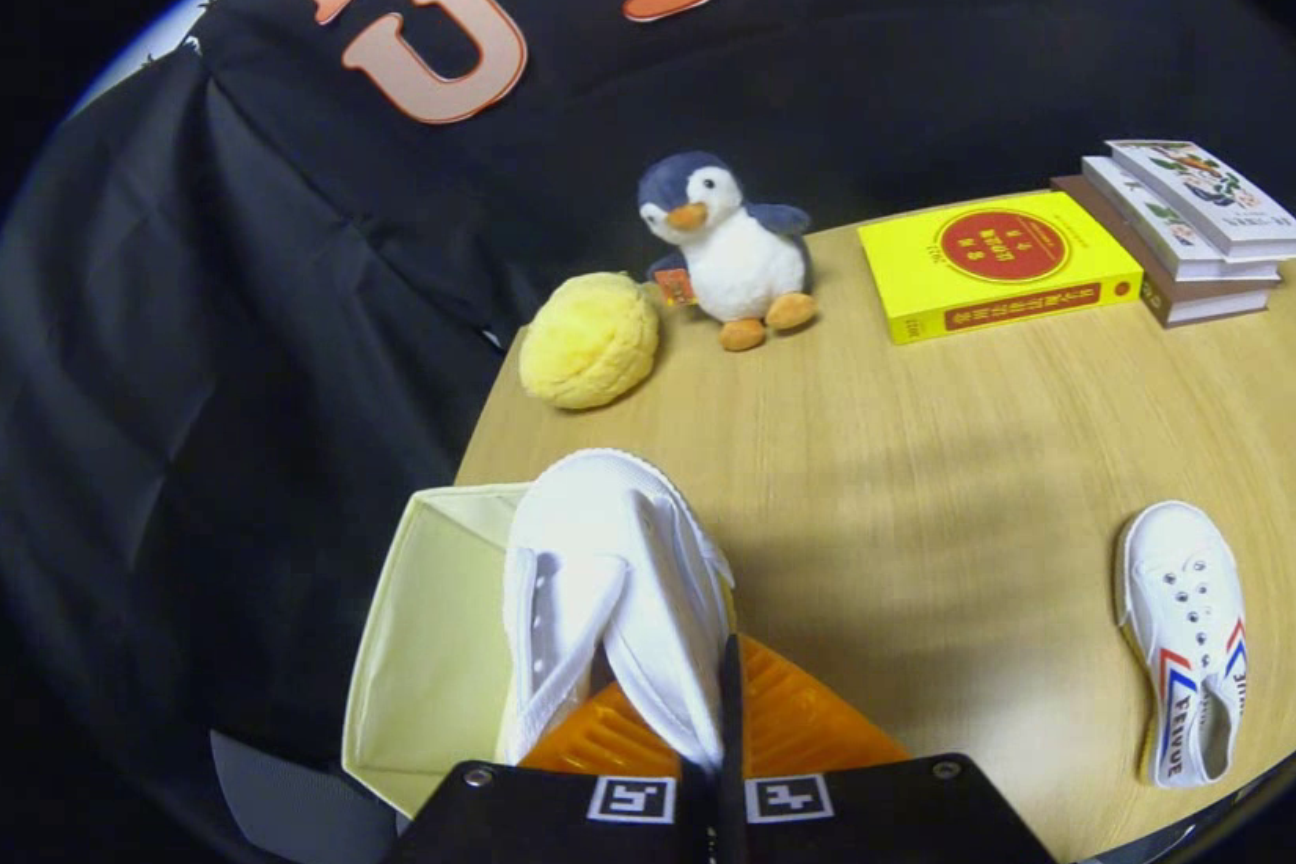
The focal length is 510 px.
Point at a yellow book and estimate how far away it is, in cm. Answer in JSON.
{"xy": [982, 263], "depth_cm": 42.4}
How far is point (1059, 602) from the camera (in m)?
0.267
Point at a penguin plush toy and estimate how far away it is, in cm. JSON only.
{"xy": [737, 239], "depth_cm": 46.6}
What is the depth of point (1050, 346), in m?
0.383
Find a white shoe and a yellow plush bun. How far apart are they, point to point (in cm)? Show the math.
White shoe: pixel (619, 577), depth ~ 12.4 cm
Yellow plush bun: pixel (591, 333), depth ~ 49.9 cm
Difference across the image ~ 18.1 cm
Depth difference = 49.9 - 12.4 = 37.5 cm
Straight-line distance = sqrt(difference across the image**2 + depth difference**2) = sqrt(18.1**2 + 37.5**2) = 41.6 cm
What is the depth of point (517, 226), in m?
0.792
